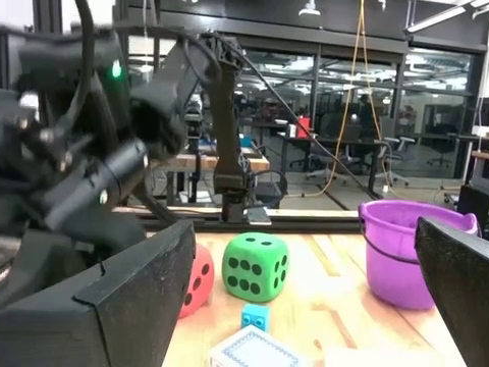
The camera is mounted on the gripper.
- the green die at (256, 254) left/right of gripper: left
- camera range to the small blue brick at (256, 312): 39.8cm
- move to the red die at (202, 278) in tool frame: left: 11.6cm, then down: 22.5cm, then forward: 27.4cm
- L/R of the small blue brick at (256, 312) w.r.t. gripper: left
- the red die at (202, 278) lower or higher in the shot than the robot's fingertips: lower
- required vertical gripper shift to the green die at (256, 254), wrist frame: down: 20.4cm
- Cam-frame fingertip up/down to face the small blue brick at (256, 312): down
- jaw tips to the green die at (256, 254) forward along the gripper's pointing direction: 30.2cm
